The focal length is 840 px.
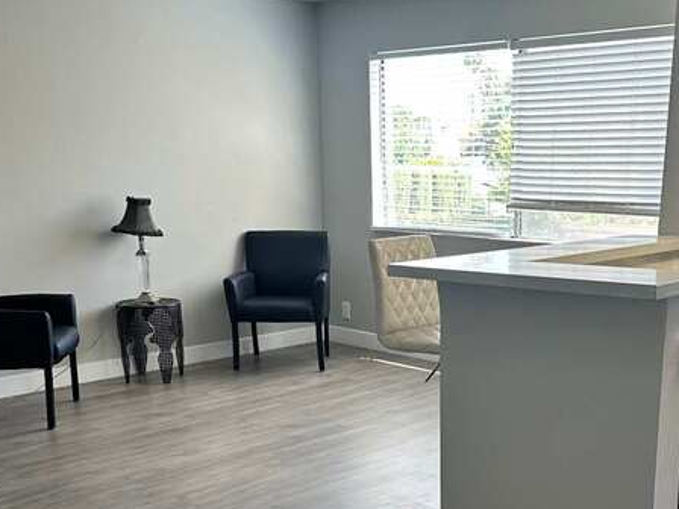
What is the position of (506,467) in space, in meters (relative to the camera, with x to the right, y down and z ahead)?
(0.51, 0.65, 2.54)

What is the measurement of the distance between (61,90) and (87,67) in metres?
0.21

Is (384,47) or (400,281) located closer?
(400,281)

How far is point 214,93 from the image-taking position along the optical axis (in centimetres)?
568

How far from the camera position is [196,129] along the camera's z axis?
5620 millimetres

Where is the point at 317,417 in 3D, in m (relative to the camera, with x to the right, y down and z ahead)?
(-0.11, 0.87, 4.51)

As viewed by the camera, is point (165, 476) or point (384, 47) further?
point (384, 47)

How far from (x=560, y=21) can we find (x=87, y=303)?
3292 mm

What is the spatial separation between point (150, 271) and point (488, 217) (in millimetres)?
2201

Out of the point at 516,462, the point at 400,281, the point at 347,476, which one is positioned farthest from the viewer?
the point at 400,281

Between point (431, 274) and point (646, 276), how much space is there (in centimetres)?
63

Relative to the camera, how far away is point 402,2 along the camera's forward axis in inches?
222

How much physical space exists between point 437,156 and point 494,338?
3.25 meters

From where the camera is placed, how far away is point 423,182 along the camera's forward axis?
18.8 feet

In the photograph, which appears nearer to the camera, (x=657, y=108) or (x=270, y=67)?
(x=657, y=108)

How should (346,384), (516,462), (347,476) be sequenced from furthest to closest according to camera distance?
(346,384), (347,476), (516,462)

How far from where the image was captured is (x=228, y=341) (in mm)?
5938

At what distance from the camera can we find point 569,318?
7.67 ft

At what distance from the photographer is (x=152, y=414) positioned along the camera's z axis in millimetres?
4611

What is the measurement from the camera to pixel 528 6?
4924 mm

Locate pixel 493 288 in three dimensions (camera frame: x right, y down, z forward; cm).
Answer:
(46, 10, 251)

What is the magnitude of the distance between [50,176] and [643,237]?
3.38 metres

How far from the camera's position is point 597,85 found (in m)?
4.64
